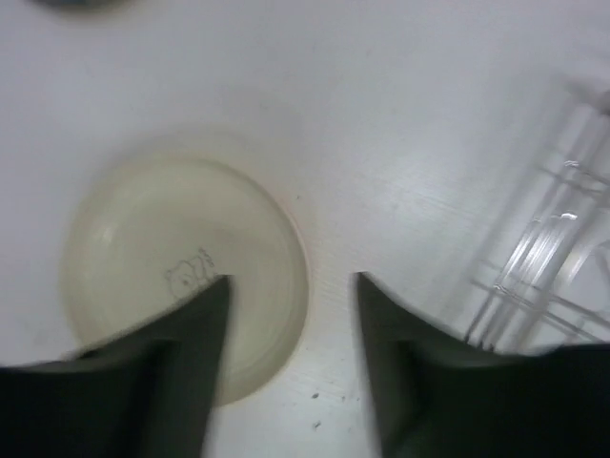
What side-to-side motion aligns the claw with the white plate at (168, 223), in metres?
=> 0.109 metres to the left
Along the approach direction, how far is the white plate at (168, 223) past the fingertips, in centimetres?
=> 12.5 centimetres
